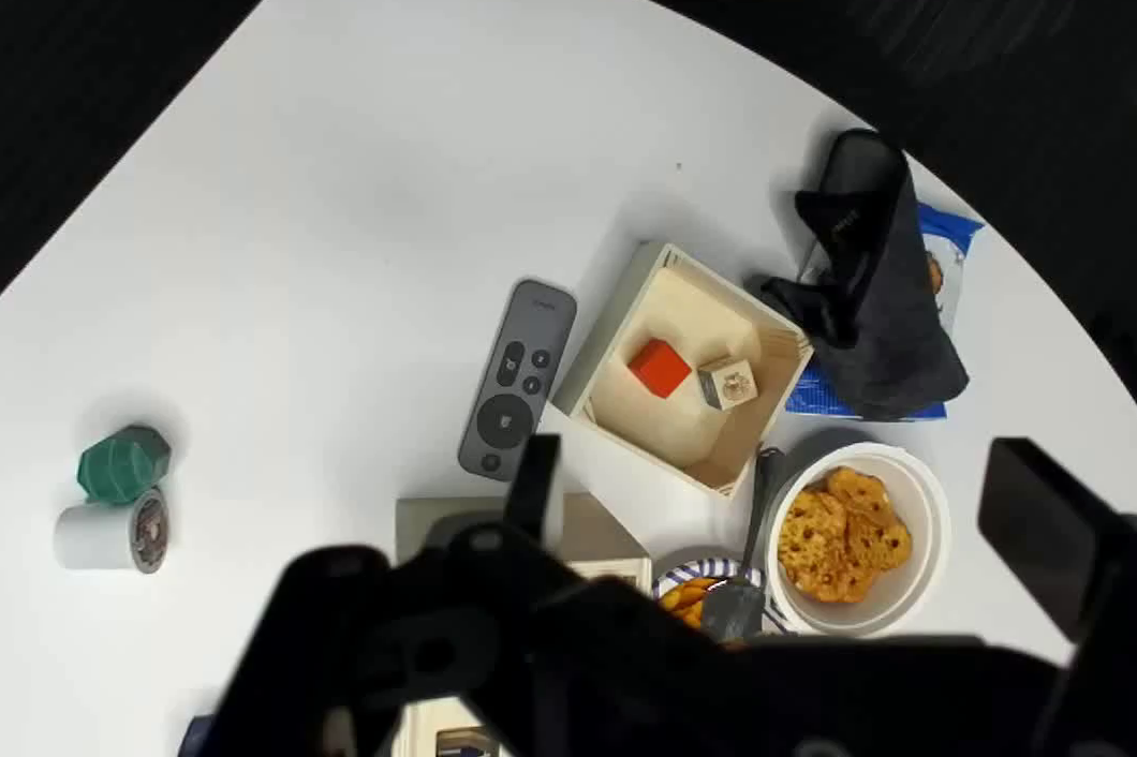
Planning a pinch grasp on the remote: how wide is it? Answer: about 1.8 inches
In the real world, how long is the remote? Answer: about 5.6 inches
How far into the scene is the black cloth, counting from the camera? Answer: about 21.9 inches
